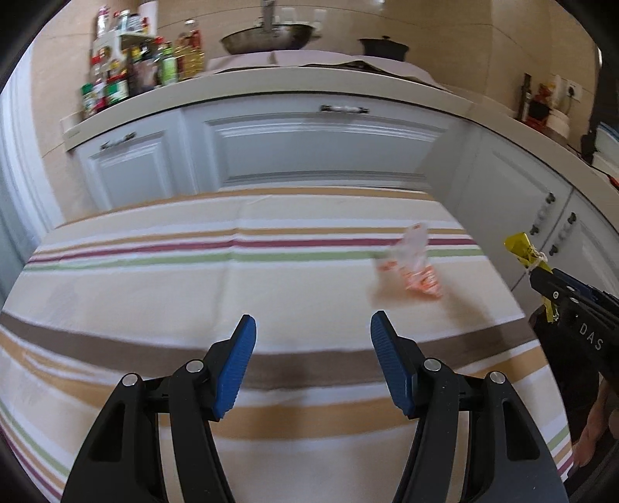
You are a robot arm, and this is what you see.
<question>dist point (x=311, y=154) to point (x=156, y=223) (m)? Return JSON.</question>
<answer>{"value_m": 0.435}</answer>
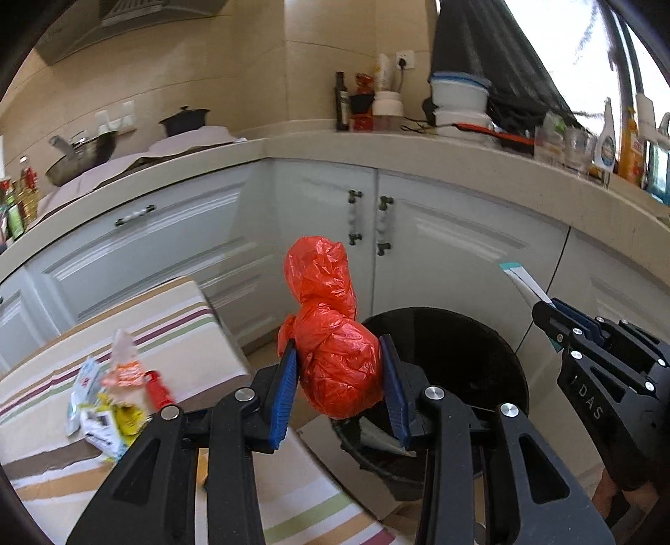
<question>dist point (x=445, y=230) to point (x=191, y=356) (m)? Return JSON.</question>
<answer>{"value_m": 0.398}</answer>
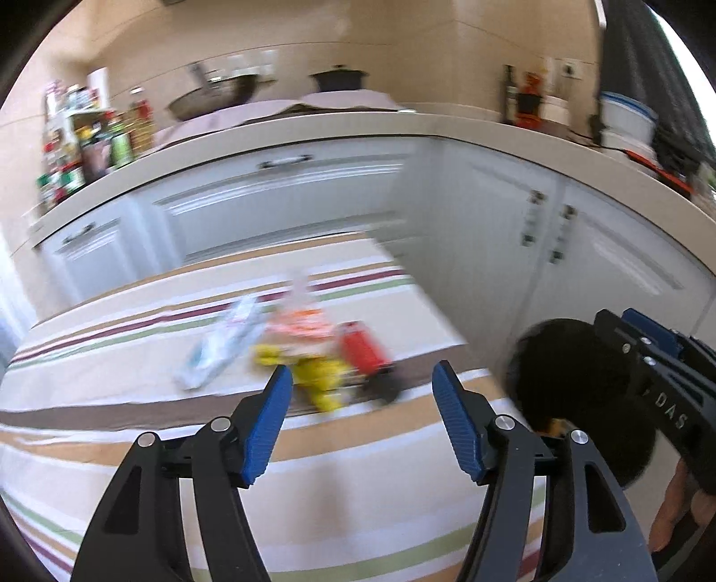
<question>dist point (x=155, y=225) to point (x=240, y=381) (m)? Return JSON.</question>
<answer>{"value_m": 0.575}</answer>
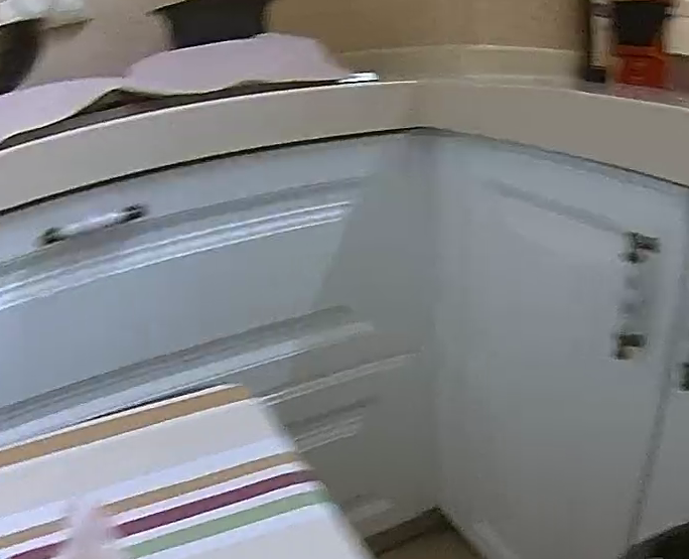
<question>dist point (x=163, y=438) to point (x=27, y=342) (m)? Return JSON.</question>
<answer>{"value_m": 0.364}</answer>
